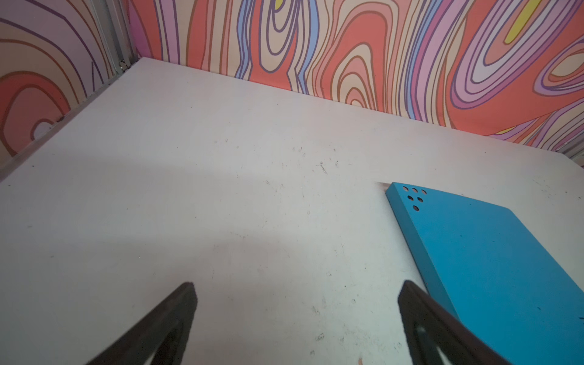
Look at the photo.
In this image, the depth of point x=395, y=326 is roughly 0.178 meters.
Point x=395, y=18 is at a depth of 0.397 meters.
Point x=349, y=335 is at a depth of 0.165 meters.
